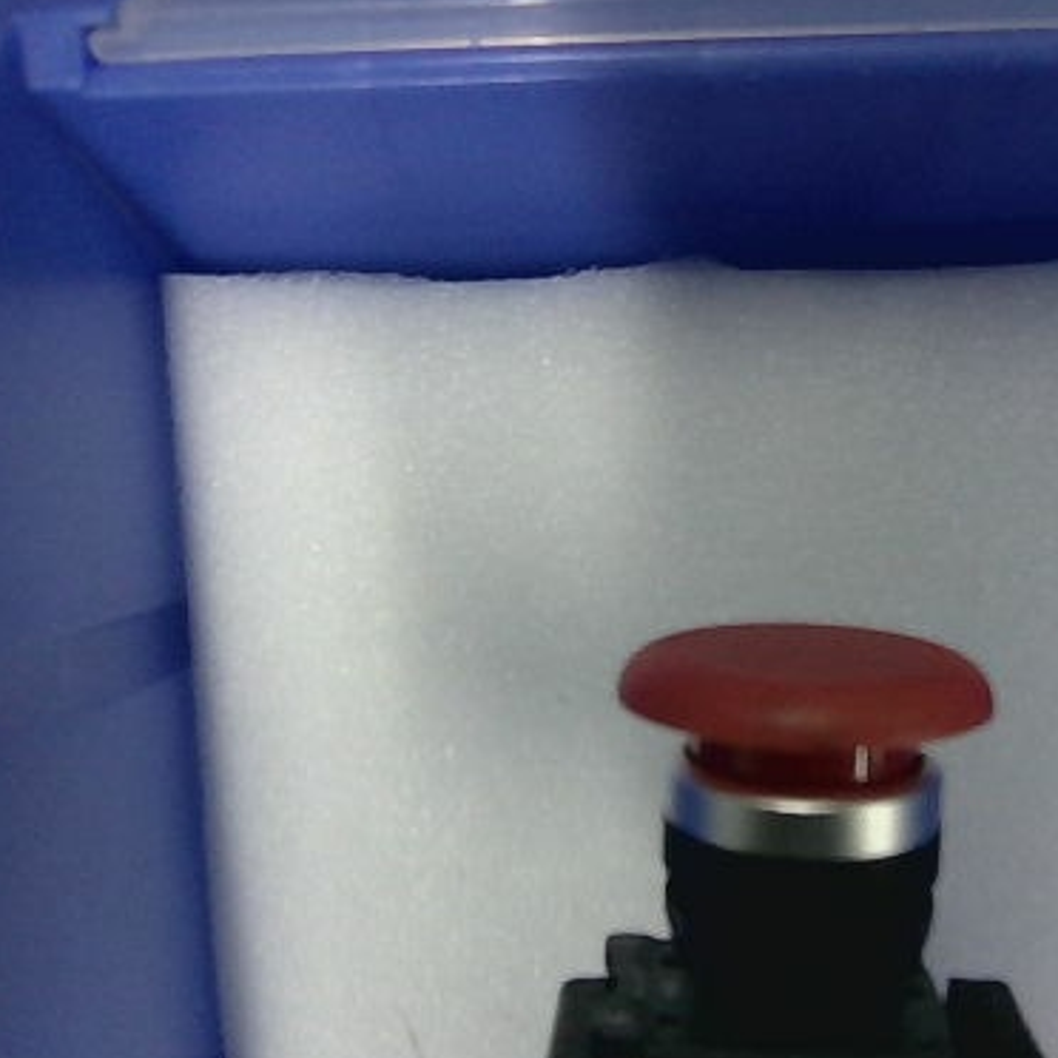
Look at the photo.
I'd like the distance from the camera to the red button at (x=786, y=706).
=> about 136 mm
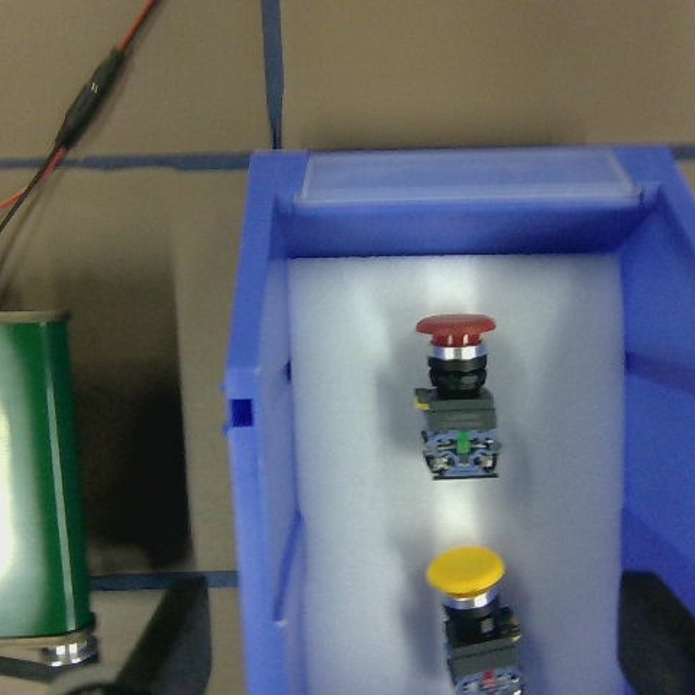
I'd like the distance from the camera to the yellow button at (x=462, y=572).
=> about 336 mm
